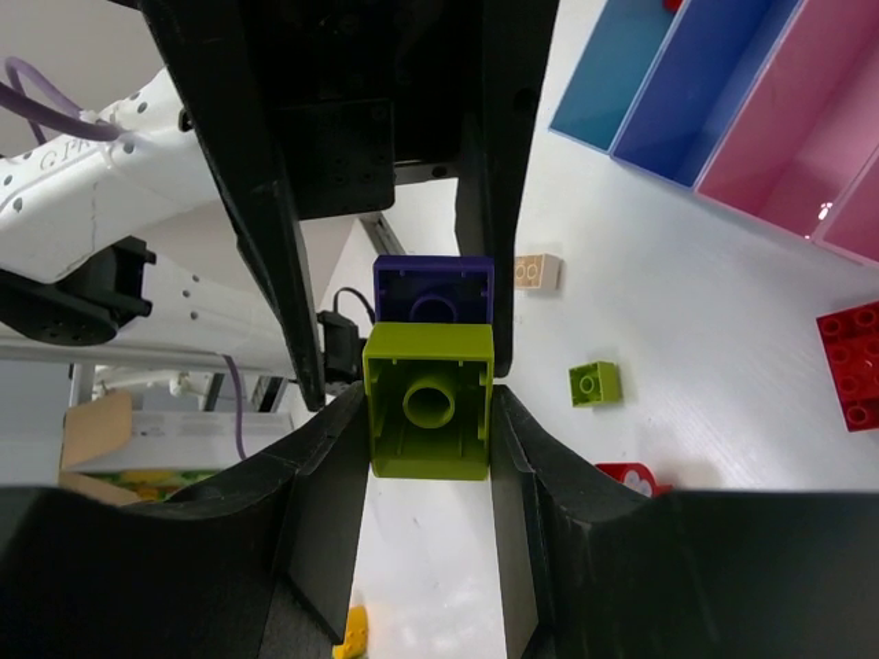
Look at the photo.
Q1. If the dark purple lego seen at (x=419, y=288) were put where the red lego seen at (x=849, y=332) is and the red lego seen at (x=849, y=332) where the dark purple lego seen at (x=419, y=288) is, would the red lego seen at (x=849, y=332) be moving away from the camera?
A1. no

Q2. After a quarter turn clockwise, is the dark purple lego seen at (x=419, y=288) below or above the red lego seen at (x=849, y=332)?
A2. above

Q3. If a grayscale depth render shows close things white and distant things black, which would be whiter, the dark purple lego seen at (x=419, y=288) or the red lego seen at (x=849, y=332)?
A3. the dark purple lego

Q4. If only the left half of the picture were blacked out, would the red lego seen at (x=849, y=332) be mostly blacked out too?
A4. no

Q5. After the wrist spins the camera 180 degrees about its viewing axis, where does the wider pink bin seen at (x=794, y=164) appear, right or left?
A5. left

